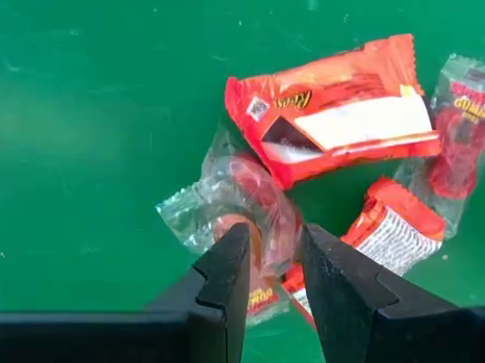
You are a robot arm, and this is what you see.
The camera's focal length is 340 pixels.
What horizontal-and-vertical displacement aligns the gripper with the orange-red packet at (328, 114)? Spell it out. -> right: two centimetres, up: three centimetres
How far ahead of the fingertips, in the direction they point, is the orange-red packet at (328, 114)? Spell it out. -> five centimetres
